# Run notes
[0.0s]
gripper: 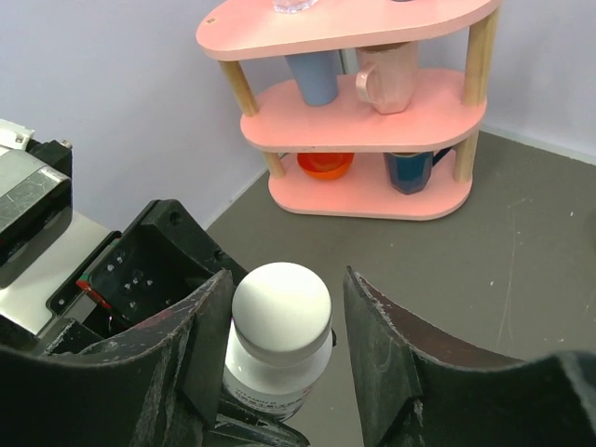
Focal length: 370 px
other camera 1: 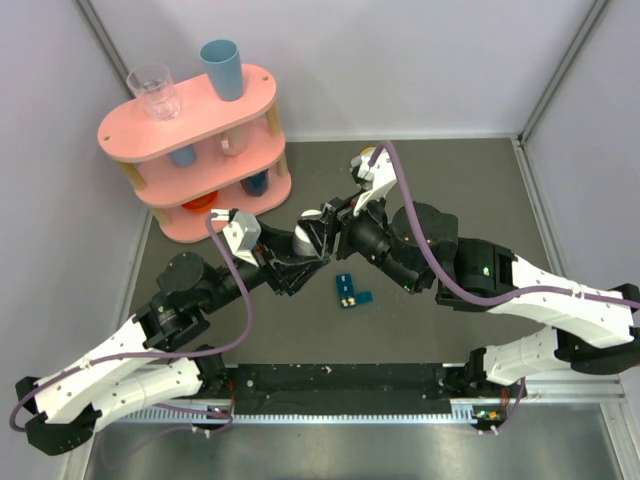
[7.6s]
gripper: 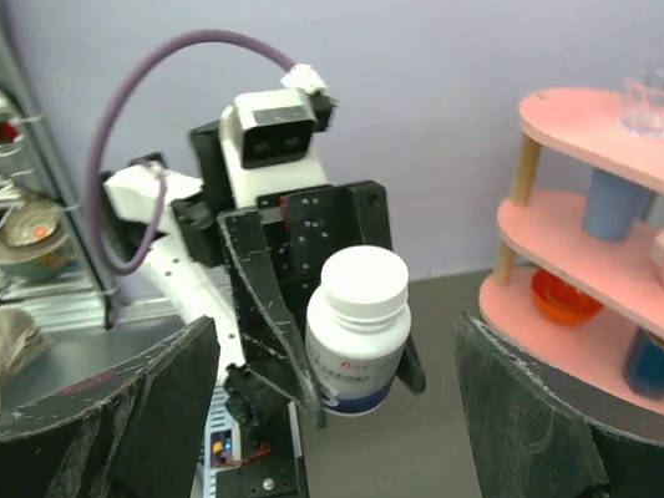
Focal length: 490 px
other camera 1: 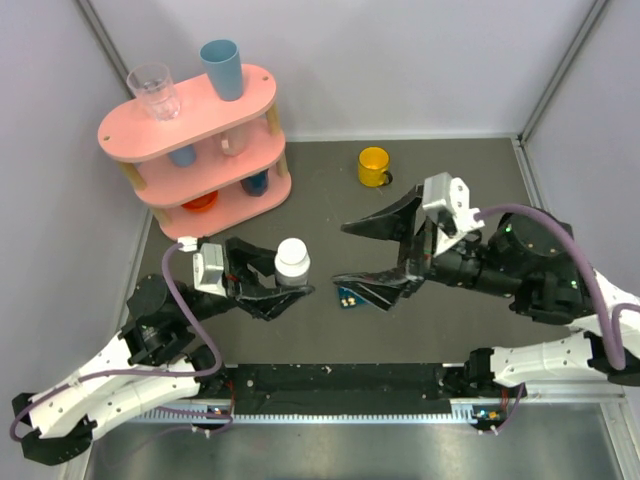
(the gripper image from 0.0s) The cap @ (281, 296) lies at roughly 14.1 centimeters from the camera.
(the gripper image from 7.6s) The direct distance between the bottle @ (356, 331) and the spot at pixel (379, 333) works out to 1.0 centimeters.
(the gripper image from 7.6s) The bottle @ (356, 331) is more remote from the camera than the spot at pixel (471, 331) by 8.4 centimeters.
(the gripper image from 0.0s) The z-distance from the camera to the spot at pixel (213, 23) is 51.9 centimeters.
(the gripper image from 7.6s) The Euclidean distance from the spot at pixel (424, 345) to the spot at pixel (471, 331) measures 67.8 centimeters.
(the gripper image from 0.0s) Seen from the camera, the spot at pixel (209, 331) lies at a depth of 10.1 centimeters.
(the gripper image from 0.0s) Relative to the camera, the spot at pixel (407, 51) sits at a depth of 46.9 centimeters.
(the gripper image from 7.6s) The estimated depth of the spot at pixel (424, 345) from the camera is 78.6 centimeters.
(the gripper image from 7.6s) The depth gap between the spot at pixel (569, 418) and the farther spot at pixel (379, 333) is 14.2 centimeters.
